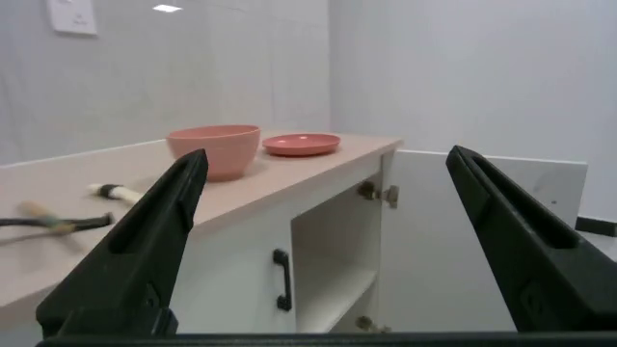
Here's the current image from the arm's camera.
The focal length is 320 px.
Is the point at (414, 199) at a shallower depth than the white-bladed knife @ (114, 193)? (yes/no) no
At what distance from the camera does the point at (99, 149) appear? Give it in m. 0.825 metres
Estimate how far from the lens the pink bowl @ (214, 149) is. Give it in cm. 48.3 centimetres
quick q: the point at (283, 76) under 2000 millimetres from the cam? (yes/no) yes
